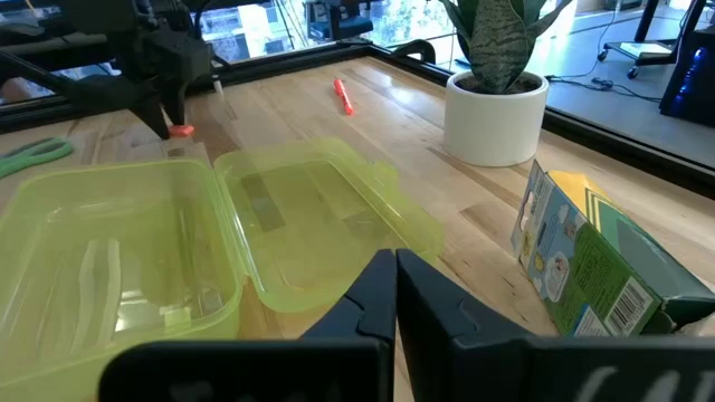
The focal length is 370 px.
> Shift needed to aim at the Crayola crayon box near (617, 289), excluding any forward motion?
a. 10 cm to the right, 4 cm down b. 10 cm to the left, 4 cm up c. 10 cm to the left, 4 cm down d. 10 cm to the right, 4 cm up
a
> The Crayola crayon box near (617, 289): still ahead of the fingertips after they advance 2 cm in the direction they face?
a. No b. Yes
b
